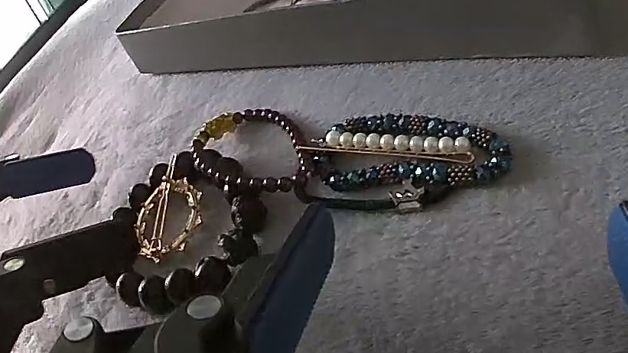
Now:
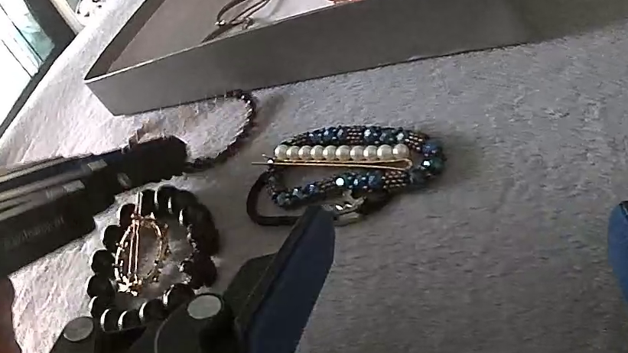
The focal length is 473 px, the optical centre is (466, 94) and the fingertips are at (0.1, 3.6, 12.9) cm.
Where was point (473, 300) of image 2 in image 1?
[537, 298]
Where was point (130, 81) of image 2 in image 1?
[163, 40]
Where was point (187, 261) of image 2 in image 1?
[226, 236]
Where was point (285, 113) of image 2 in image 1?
[336, 93]
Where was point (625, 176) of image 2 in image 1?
out of view
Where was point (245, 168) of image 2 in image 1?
[293, 145]
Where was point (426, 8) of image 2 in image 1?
[493, 9]
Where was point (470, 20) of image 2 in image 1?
[538, 27]
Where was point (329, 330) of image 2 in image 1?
[383, 319]
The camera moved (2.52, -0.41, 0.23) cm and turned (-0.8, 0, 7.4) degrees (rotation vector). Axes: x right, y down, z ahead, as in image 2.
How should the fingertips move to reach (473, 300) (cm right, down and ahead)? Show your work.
Same point in image 1: (537, 298)
Lens distortion: too large to triangulate
Depth by eye ~ 12.2 cm
Right of the camera ~ 0.2 cm
Down from the camera ~ 5.7 cm
From the fingertips = (right, down, depth) - fingertips = (0.2, 5.7, 12.2) - (0.1, 3.6, 12.9) = (0.1, 2.1, -0.7) cm
Would closing now pinch that exact spot? no
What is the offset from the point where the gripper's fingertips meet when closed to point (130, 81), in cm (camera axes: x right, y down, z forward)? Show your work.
Same point in image 1: (163, 40)
Lens distortion: too large to triangulate
Depth by eye ~ 22.8 cm
Right of the camera ~ -19.9 cm
Down from the camera ~ -0.8 cm
From the fingertips = (right, down, depth) - fingertips = (-19.9, -0.8, 22.8) - (0.1, 3.6, 12.9) = (-20.0, -4.4, 9.9) cm
Would closing now pinch that exact spot? no
